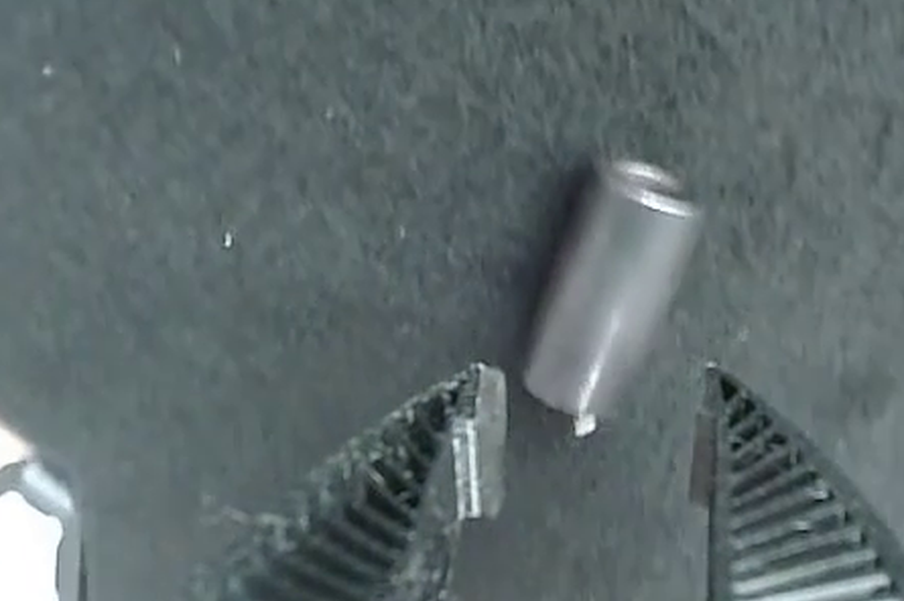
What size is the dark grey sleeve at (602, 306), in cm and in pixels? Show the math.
Physical size ≈ 4.1 cm
Endpoints: (557, 411), (661, 170)
Size in pixels = sqrt((661 - 557)^2 + (411 - 170)^2) = 262 px
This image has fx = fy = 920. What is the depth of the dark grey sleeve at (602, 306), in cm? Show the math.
Distance from the camera = focal length * physical size / size in pixels = 920 * 4.1 / 262 = 14.4 cm
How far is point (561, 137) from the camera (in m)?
0.137
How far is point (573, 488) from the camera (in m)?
0.159
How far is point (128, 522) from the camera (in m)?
0.167
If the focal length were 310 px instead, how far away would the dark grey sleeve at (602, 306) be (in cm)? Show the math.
Distance from the camera = focal length * physical size / size in pixels = 310 * 4.1 / 262 = 4.9 cm
